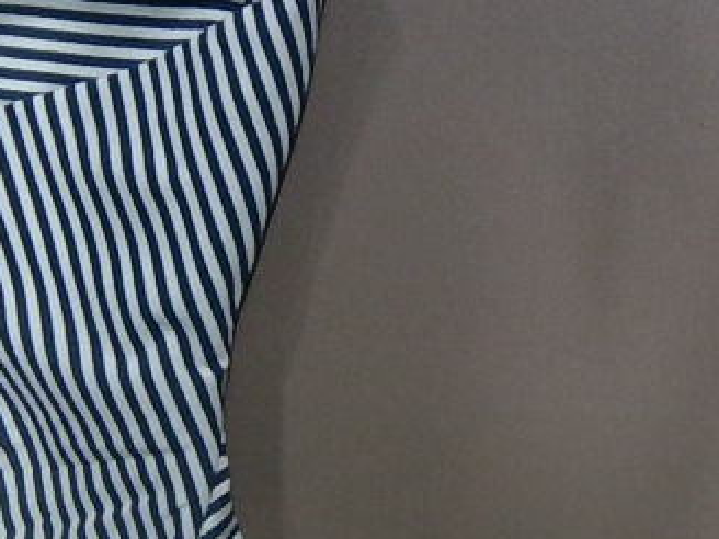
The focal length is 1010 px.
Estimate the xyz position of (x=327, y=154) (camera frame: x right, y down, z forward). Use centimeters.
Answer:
(-0.9, -3.3, 29.8)

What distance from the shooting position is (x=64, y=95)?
0.31 meters

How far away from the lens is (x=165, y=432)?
0.29m

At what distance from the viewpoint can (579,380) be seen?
281 mm

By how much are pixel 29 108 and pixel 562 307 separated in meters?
0.16

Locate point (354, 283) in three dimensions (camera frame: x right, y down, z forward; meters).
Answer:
(-0.001, 0.004, 0.294)

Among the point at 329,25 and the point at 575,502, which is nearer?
the point at 575,502

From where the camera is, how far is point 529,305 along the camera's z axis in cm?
28.4

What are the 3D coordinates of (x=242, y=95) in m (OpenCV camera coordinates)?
(-0.032, -0.048, 0.290)

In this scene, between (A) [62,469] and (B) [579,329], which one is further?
(A) [62,469]

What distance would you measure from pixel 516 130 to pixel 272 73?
0.07 meters

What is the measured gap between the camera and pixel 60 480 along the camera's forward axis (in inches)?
11.89

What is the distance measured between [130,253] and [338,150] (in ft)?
0.22

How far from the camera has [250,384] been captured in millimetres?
299

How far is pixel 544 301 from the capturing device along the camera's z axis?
28.3 centimetres

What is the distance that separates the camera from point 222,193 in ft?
0.95

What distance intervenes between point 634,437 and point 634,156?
3.12 inches

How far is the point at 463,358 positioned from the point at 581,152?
0.221 feet

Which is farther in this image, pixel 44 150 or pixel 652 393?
pixel 44 150

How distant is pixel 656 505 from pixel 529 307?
66 mm

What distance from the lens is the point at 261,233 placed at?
0.29 m
